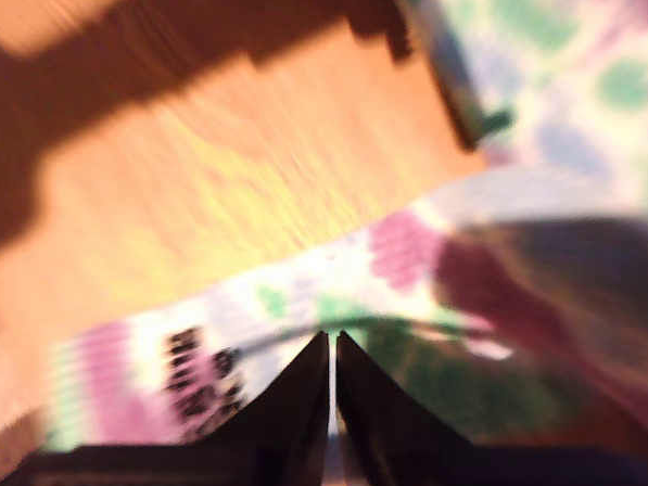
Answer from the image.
* **the sock at (426, 252) vs the spot at (101, 214) closest:** sock at (426, 252)
* **farther of the spot at (159, 356) and the spot at (574, 318):** spot at (159, 356)
